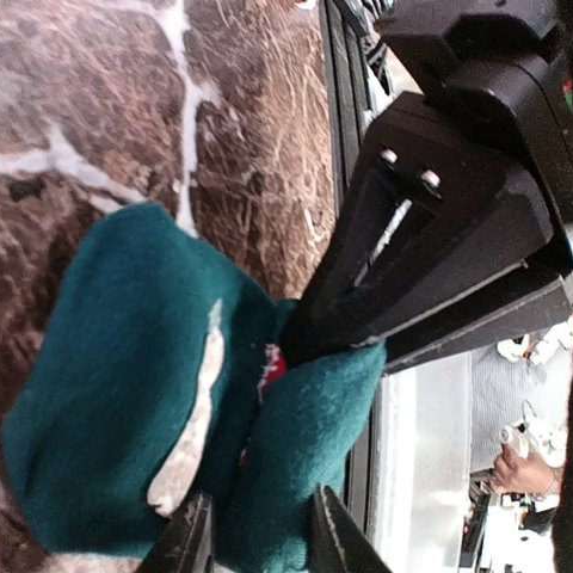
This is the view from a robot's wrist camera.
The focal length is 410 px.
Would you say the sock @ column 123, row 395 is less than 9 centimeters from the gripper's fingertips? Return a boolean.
true
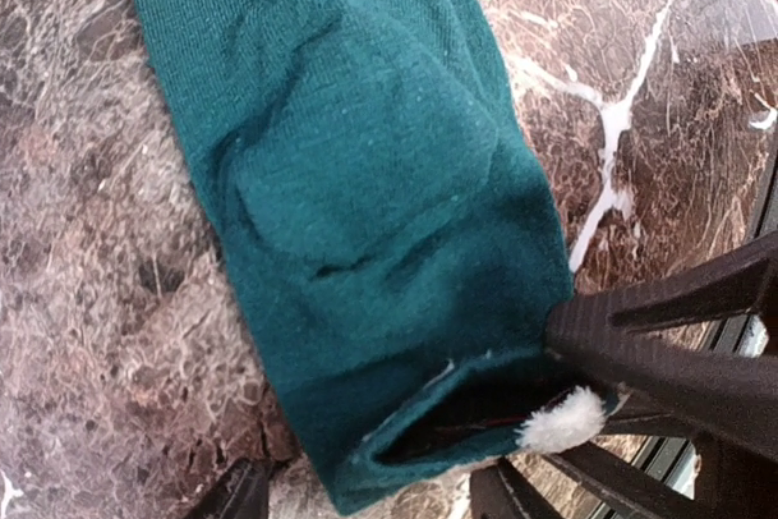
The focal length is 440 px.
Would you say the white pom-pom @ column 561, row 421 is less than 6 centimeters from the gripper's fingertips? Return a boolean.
true
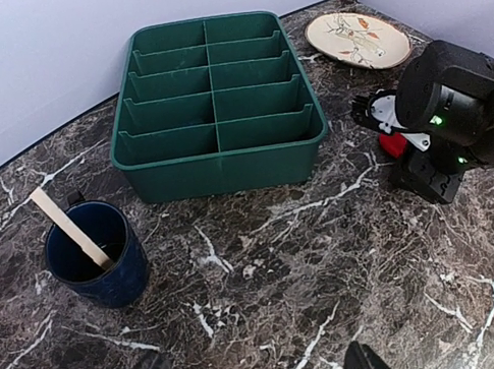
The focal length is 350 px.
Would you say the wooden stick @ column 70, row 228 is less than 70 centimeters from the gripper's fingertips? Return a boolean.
true
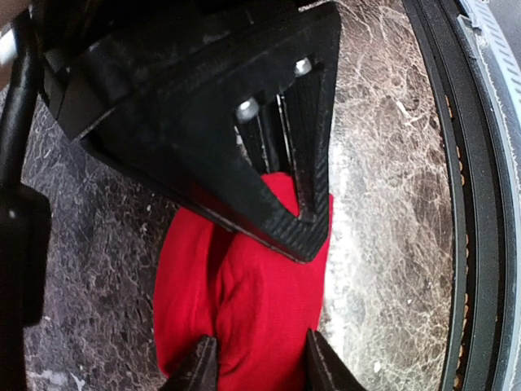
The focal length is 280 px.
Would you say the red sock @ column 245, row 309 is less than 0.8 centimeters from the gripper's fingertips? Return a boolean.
false
